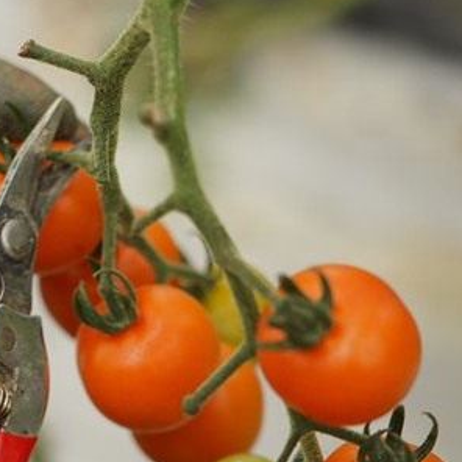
The distance of the orange cherry tomato at (347, 350) from point (120, 369) is about 2.7 inches.
Of point (14, 175) and point (305, 367), nearest the camera position is point (305, 367).
The direct distance between point (305, 367) and point (124, 320) works out to 2.4 inches.
From the lens, the orange cherry tomato at (347, 350) is about 17.1 inches away.
Point (120, 369) is at a depth of 19.2 inches.
In camera coordinates, point (124, 320) has a depth of 19.2 inches.
